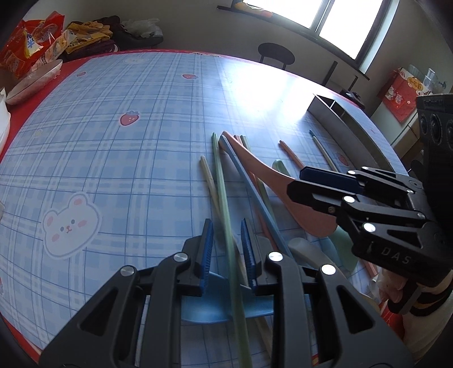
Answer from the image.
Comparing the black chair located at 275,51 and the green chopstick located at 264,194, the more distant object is the black chair.
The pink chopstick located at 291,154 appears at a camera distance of 206 mm.
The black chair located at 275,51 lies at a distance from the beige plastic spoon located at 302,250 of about 1157 mm.
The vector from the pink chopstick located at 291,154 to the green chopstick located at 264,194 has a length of 84 mm.
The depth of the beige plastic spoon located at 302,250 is 126 mm.
